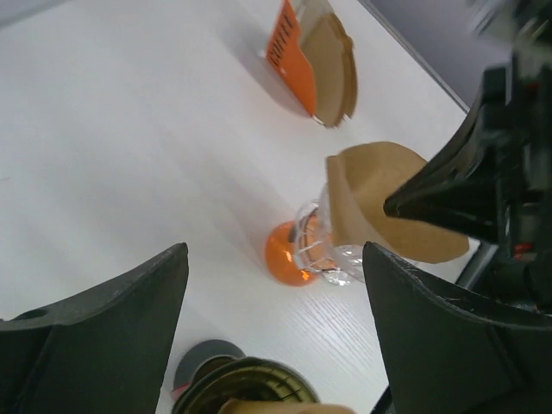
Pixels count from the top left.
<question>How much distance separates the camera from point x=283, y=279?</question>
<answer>The camera is separated from point x=283, y=279 by 44.5 cm.</answer>
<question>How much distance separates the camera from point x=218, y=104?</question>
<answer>The camera is separated from point x=218, y=104 by 49.5 cm.</answer>
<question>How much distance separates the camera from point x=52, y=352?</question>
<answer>The camera is separated from point x=52, y=352 by 6.0 cm.</answer>
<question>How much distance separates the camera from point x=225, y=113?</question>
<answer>The camera is separated from point x=225, y=113 by 49.5 cm.</answer>
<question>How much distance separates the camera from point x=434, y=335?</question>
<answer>The camera is separated from point x=434, y=335 by 8.2 cm.</answer>
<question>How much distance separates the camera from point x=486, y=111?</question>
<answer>The camera is separated from point x=486, y=111 by 15.5 cm.</answer>
